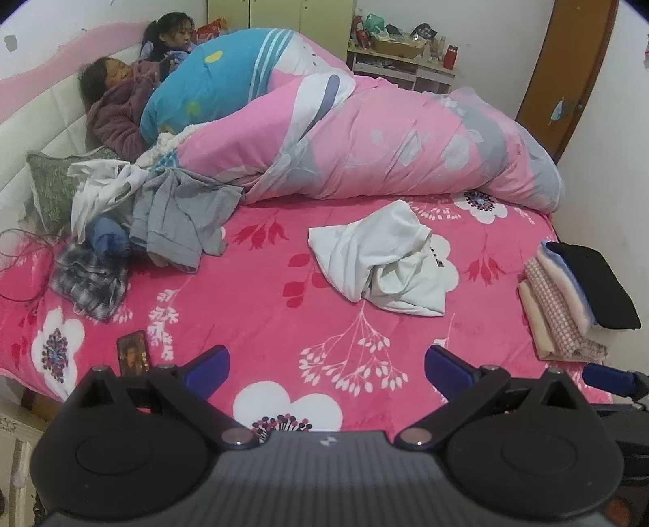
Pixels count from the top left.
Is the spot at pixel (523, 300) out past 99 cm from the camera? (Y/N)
N
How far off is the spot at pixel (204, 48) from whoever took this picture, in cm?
It's about 67.5 cm away.
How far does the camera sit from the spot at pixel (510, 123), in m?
It's about 0.809 m away.
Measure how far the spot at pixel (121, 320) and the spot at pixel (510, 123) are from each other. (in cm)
127.9 cm
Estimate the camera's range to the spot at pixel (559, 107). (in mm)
It's about 1272 mm away.
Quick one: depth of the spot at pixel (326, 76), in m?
Estimated at 0.713 m.
